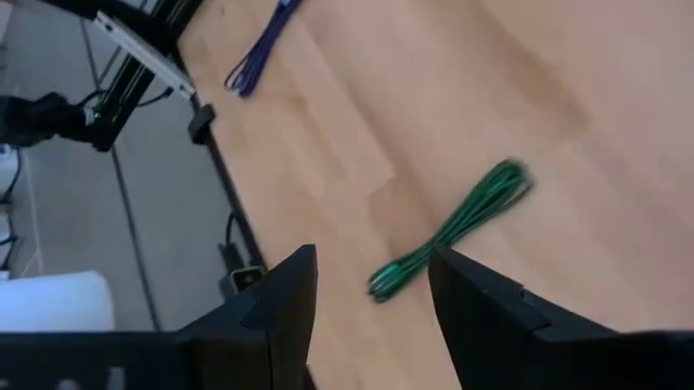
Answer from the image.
20 inches: is pixel 488,129 farther than that from the camera?
=> no
How far is pixel 142,205 from me, looking through this camera in inches?
=> Close to 92.8 inches.
what's the real distance pixel 488,129 to pixel 471,129
I need it in inches.
=> 0.5 inches or so.
Camera-to-pixel 471,129 range in inches?
=> 11.4 inches or so.
Estimate the distance from the camera to pixel 423,152. I need it in inches.
=> I'd say 12.3 inches.
distance from camera to pixel 152,299 in inches?
=> Looks like 87.5 inches.
What's the difference between how far pixel 330,177 is and how far pixel 429,231 is from the camera in inches?
=> Pixel 330,177 is farther by 2.6 inches.
